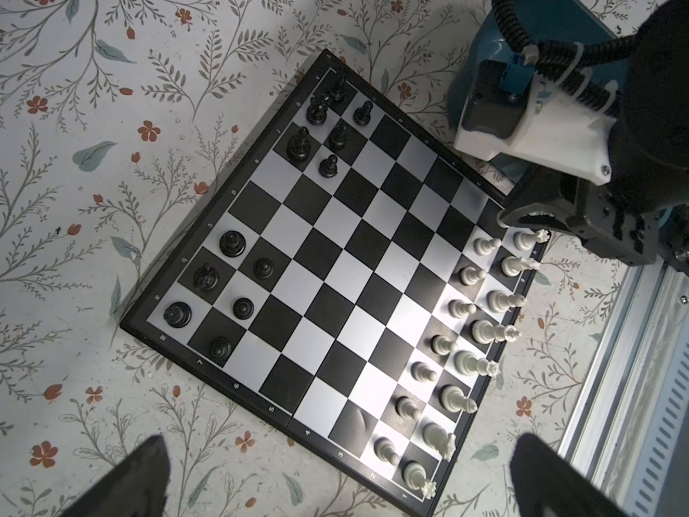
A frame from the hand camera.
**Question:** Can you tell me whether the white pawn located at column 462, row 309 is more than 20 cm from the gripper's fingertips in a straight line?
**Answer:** Yes

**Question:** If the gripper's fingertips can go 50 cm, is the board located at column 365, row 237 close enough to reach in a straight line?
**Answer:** Yes

